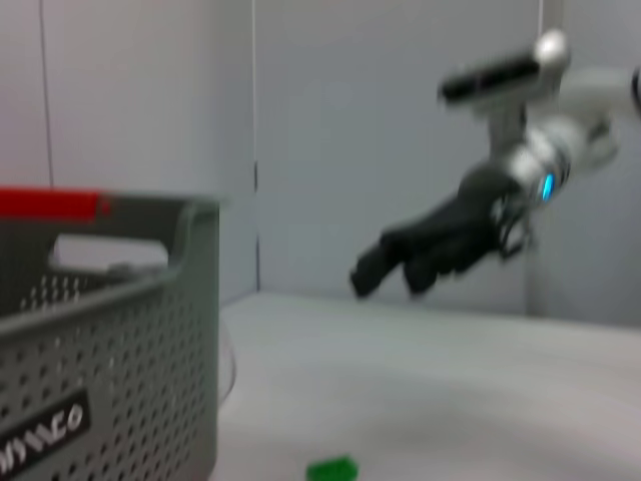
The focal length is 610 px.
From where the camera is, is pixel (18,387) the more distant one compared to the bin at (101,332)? no
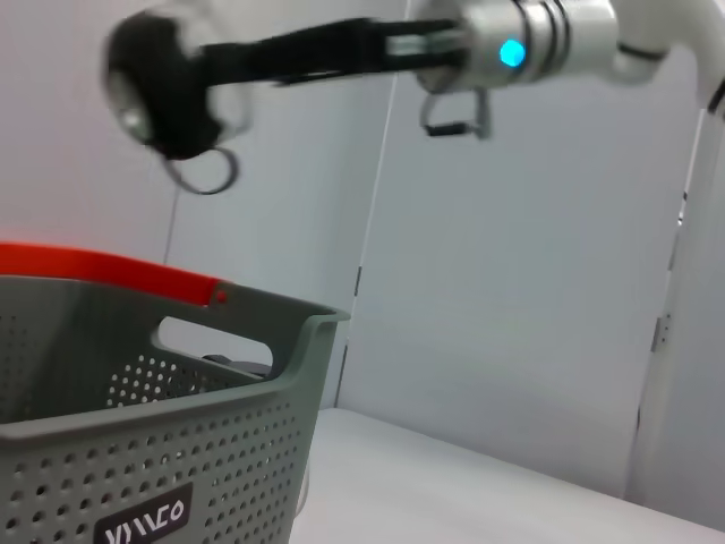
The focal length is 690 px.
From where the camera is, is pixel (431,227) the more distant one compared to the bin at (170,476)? yes
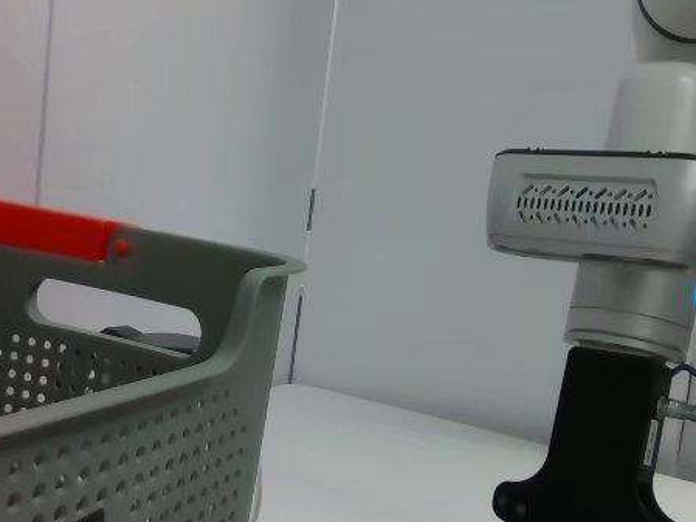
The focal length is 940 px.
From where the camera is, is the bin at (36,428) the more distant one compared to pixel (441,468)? no
